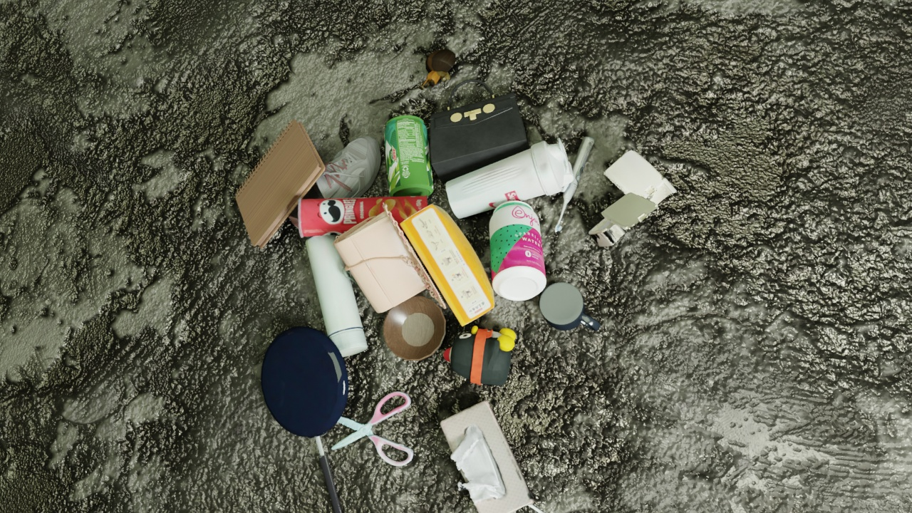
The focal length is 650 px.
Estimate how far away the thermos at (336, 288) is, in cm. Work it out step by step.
Opposite edges: (321, 235), (351, 356)
True size parallel to the image plane ≈ 23.0 cm
Size in pixels = sqrt((351 - 321)^2 + (356 - 235)^2) = 125 px
Distance from the camera = focal length * true size / size in pixels = 650 * 23.0 / 125 = 119.6 cm
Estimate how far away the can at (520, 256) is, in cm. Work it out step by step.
Opposite edges: (511, 200), (520, 301)
True size parallel to the image plane ≈ 17.2 cm
Size in pixels = sqrt((520 - 511)^2 + (301 - 200)^2) = 101 px
Distance from the camera = focal length * true size / size in pixels = 650 * 17.2 / 101 = 110.7 cm
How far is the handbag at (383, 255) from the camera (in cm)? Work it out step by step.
Opposite edges: (385, 210), (443, 308)
True size parallel to the image plane ≈ 19.1 cm
Size in pixels = sqrt((443 - 385)^2 + (308 - 210)^2) = 114 px
Distance from the camera = focal length * true size / size in pixels = 650 * 19.1 / 114 = 108.9 cm
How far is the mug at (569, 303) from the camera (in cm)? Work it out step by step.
Opposite edges: (541, 293), (599, 328)
True size parallel to the image plane ≈ 11.3 cm
Size in pixels = sqrt((599 - 541)^2 + (328 - 293)^2) = 68 px
Distance from the camera = focal length * true size / size in pixels = 650 * 11.3 / 68 = 108.0 cm
